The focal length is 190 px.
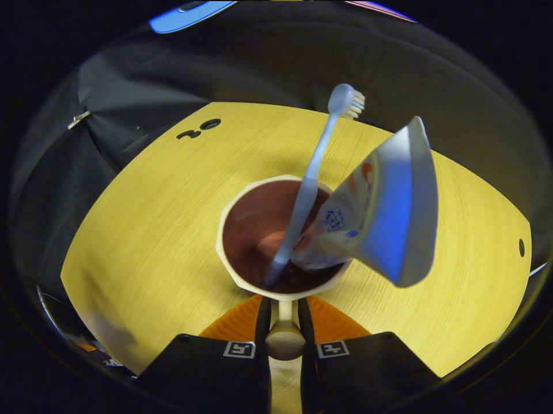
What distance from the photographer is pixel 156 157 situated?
1.163 feet

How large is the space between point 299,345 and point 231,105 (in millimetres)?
579

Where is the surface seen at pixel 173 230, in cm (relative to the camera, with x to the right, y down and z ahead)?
(-15.0, 3.8, 23.8)

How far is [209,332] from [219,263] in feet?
0.45

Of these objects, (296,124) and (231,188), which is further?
(296,124)

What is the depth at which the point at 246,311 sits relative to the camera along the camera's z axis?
0.343 ft

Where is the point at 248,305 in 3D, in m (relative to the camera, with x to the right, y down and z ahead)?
(-0.020, 0.079, 0.114)

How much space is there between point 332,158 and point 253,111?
269 mm

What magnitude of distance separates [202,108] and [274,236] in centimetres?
54.2

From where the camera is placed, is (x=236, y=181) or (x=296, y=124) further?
(x=296, y=124)

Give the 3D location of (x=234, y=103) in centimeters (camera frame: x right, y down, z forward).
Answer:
(-12.7, -34.8, 45.7)

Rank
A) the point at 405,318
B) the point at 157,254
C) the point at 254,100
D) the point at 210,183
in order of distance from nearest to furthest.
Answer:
the point at 405,318 → the point at 157,254 → the point at 210,183 → the point at 254,100

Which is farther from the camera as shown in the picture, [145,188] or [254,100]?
[254,100]

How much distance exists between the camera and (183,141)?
1.217ft

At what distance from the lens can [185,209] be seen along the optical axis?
0.26 m

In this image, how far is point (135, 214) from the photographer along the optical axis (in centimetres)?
26.5

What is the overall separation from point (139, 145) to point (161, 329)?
2.429 ft

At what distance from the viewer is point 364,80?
218mm

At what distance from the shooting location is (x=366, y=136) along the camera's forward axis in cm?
30.4

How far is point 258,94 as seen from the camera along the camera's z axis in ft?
1.24

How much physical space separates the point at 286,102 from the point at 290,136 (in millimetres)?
144

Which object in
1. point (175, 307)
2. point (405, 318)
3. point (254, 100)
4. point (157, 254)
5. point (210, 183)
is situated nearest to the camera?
point (405, 318)

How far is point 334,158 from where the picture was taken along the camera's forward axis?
10.90 inches
